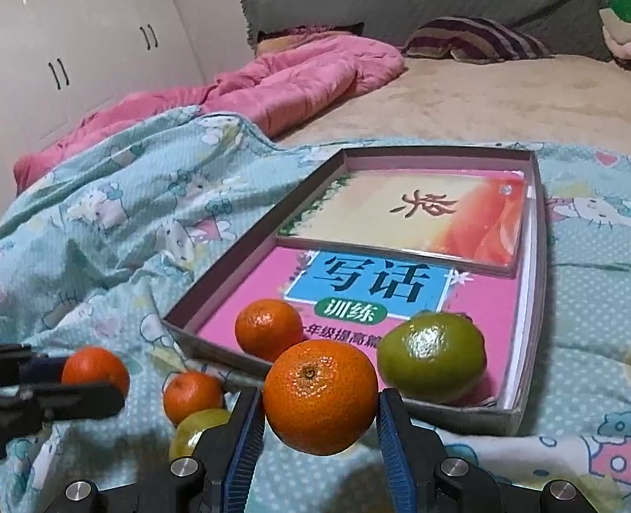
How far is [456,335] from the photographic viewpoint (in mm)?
153

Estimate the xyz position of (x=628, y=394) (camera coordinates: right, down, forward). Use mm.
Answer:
(157, 62, 122)

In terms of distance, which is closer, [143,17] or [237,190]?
[237,190]

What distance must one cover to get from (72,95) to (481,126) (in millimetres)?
2446

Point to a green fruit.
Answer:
(197, 427)

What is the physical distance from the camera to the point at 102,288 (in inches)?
15.17

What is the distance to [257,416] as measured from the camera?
0.337 feet

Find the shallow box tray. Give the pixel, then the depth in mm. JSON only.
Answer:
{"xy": [537, 276], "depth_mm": 193}

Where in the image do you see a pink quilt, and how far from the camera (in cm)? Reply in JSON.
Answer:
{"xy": [270, 93], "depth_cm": 70.3}

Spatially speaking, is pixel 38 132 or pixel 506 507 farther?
pixel 38 132

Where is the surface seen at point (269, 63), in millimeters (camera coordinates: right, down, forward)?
(-189, -801, 1348)

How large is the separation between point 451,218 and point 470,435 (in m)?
0.193

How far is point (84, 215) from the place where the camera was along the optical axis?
399mm

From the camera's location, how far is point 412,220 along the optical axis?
29.4 centimetres

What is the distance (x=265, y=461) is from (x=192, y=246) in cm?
25.3

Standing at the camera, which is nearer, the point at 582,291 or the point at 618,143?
the point at 582,291

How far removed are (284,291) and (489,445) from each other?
0.191 m

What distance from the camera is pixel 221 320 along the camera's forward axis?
266 mm

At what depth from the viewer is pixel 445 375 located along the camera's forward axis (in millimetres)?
144

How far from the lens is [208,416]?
0.167 meters
